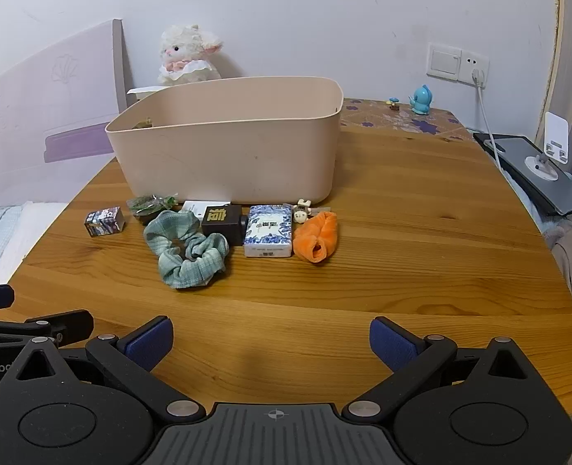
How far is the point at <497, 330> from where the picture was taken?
236 mm.
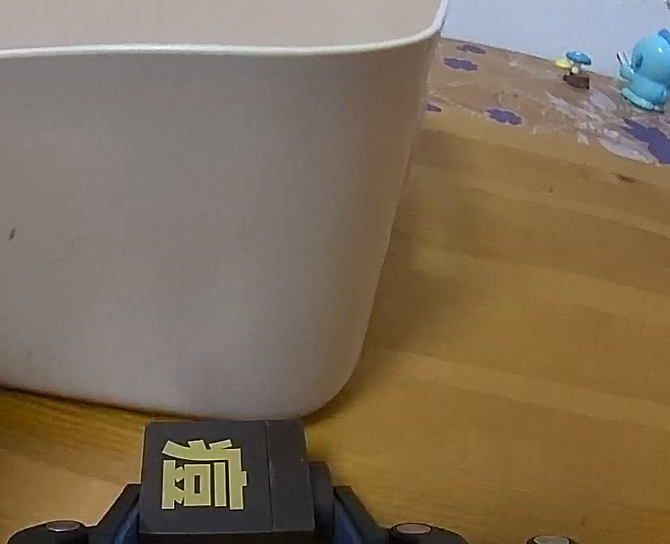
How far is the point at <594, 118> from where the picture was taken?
450 mm.
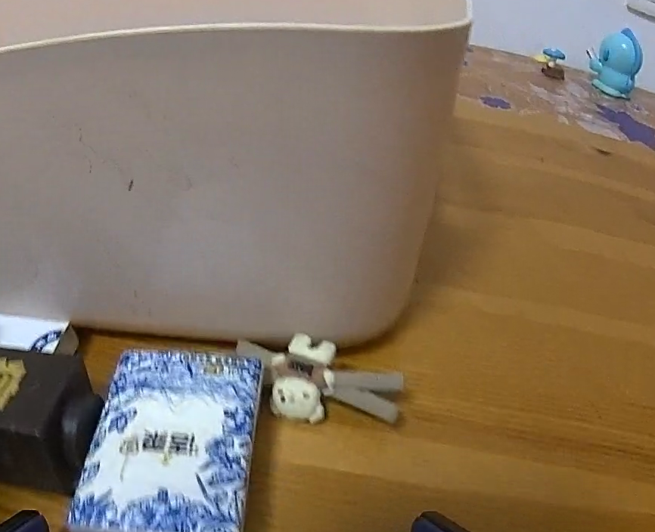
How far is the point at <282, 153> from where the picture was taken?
143 mm.
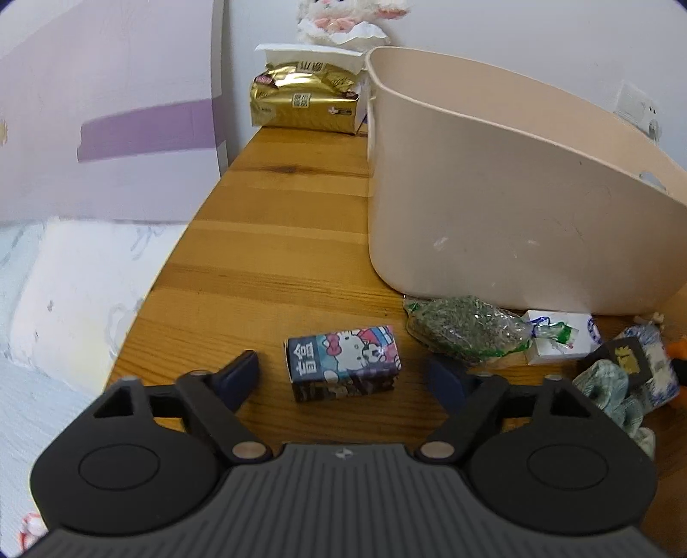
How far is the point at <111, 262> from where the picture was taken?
537 mm.
